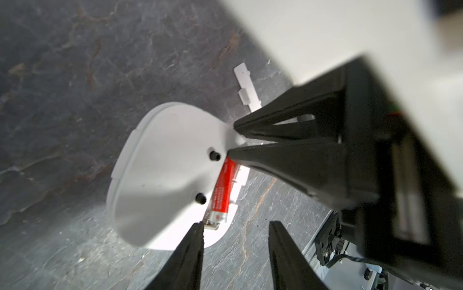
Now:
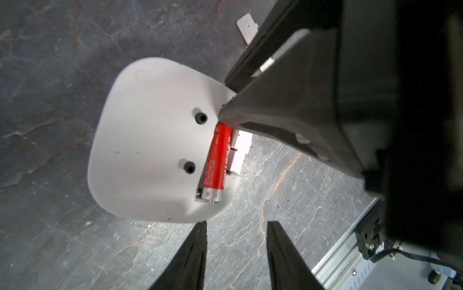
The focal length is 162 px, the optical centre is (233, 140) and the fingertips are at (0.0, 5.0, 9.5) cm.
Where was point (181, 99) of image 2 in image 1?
[200, 140]
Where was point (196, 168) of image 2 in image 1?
[207, 199]
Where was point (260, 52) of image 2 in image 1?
[275, 118]
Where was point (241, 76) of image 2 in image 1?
[251, 127]
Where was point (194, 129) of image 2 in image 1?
[207, 165]
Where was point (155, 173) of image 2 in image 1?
[173, 204]
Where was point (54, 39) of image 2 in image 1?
[69, 76]
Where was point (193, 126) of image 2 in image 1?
[206, 162]
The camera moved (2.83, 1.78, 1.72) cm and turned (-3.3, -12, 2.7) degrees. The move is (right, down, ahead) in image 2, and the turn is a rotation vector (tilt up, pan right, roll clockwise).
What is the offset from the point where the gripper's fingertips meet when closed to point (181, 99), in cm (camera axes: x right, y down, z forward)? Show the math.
Same point in image 1: (200, 140)
Lens distortion: small
Without the rotation = (200, 140) rotated by (3.3, 12, -2.7) degrees = (234, 131)
Parallax in x = 234 - 181 = 53 px
Pixels from centre = 234 - 233 = 1 px
Depth = (focal length × move right - pixels from centre × move ahead) / parallax = (162 × 2.83 - 1 × 1.72) / 53 = (458.46 - 1.72) / 53 = 456.74 / 53 = 8.6 cm
Right of the camera ≈ -2.7 cm
Down from the camera ≈ -2.0 cm
From the fingertips = (right, down, depth) - fingertips = (-2.7, -2.0, 8.6) - (0.0, 5.0, 9.5) = (-2.7, -7.0, -0.9) cm
If I closed now, would that point be between the fingertips? no
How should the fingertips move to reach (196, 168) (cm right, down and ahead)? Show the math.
Same point in image 1: (207, 199)
Lens distortion: small
Without the rotation = (207, 199) rotated by (3.3, 12, -2.7) degrees = (244, 188)
Parallax in x = 244 - 196 = 48 px
Pixels from centre = 244 - 233 = 11 px
Depth = (focal length × move right - pixels from centre × move ahead) / parallax = (162 × 2.83 - 11 × 1.72) / 48 = (458.46 - 18.92) / 48 = 439.54 / 48 = 9.2 cm
Right of the camera = (x - centre x) × depth / focal length = (196 - 233) × 9.2 / 162 = -2.1 cm
Down from the camera = (y - centre y) × depth / focal length = (168 - 140) × 9.2 / 162 = 1.6 cm
From the fingertips = (right, down, depth) - fingertips = (-2.1, 1.6, 9.2) - (0.0, 5.0, 9.5) = (-2.1, -3.4, -0.3) cm
If I closed now, would that point be between the fingertips? no
